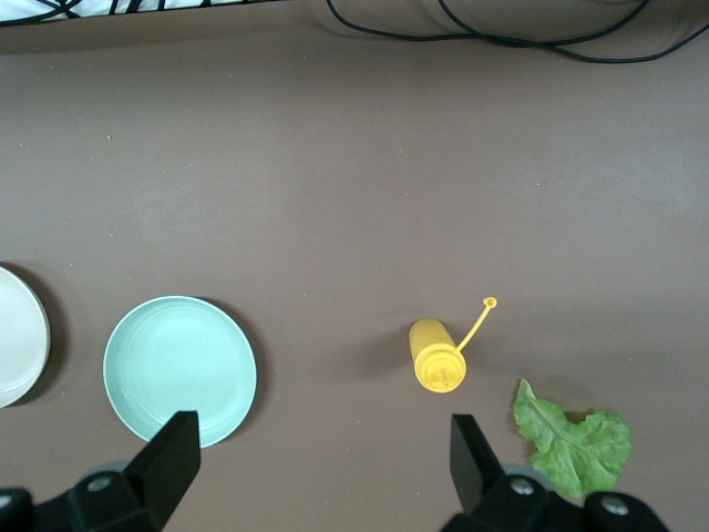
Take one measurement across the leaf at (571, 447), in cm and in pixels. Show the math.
Physical size: about 13.7 cm
Edges: (518, 427), (621, 467)
Size in pixels = sqrt((621 - 518)^2 + (467 - 427)^2) = 110 px
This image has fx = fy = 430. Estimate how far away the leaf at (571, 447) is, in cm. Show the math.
Distance from the camera = focal length * physical size / size in pixels = 430 * 13.7 / 110 = 53.6 cm
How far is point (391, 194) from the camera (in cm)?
53.1
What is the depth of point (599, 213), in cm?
51.7
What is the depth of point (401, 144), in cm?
52.7
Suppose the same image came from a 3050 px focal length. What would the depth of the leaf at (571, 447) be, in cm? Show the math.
Distance from the camera = focal length * physical size / size in pixels = 3050 * 13.7 / 110 = 379.9 cm
